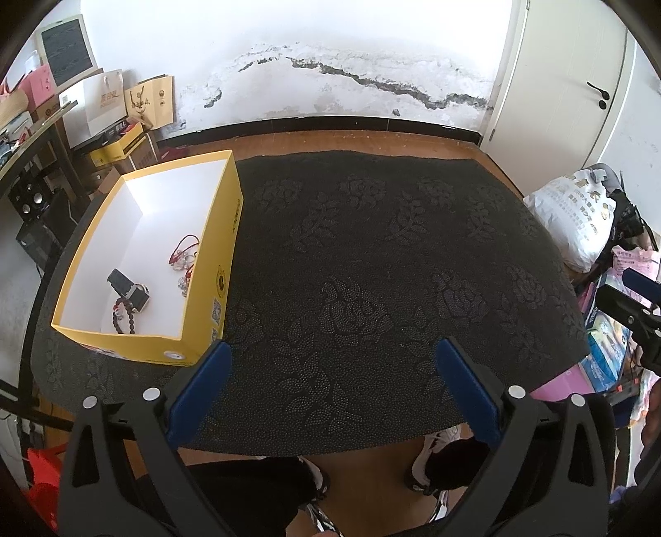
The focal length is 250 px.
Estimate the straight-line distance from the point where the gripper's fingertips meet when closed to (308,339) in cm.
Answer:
17.5

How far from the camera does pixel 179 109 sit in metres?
1.189

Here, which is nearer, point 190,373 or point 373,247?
point 190,373

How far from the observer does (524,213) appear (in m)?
0.480

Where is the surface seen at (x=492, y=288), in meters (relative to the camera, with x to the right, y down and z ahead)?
(0.258, 0.033, 0.351)

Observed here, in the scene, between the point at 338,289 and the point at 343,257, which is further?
the point at 343,257

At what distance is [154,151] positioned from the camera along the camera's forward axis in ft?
3.812

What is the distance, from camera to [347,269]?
0.359 m

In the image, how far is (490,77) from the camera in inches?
46.52

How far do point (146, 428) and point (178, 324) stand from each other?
289mm

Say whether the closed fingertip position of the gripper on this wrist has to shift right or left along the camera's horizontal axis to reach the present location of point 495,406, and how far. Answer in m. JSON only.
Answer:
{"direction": "right", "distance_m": 0.052}

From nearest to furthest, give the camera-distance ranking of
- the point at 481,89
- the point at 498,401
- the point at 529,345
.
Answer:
1. the point at 498,401
2. the point at 529,345
3. the point at 481,89

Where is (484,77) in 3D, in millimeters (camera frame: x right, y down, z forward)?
(1101, -1382, 1185)

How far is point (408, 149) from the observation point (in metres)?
1.458

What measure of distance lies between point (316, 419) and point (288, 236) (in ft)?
0.866

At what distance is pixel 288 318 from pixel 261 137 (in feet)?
5.008

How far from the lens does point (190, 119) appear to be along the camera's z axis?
4.173 ft

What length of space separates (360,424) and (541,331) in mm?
329

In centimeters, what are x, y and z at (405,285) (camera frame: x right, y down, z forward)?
(10.4, 2.4, 34.9)

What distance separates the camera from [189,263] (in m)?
0.347

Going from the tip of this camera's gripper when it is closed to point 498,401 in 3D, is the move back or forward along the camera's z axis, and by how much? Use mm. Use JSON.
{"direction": "back", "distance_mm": 70}

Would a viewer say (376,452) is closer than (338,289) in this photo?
No

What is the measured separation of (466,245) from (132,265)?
0.581 m

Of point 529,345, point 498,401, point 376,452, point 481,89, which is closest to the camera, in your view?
point 498,401

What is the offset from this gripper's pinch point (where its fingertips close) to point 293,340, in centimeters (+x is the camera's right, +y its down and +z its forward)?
(-4.6, 5.1, 16.4)

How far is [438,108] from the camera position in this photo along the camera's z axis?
143.3cm

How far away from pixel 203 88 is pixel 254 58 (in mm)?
369
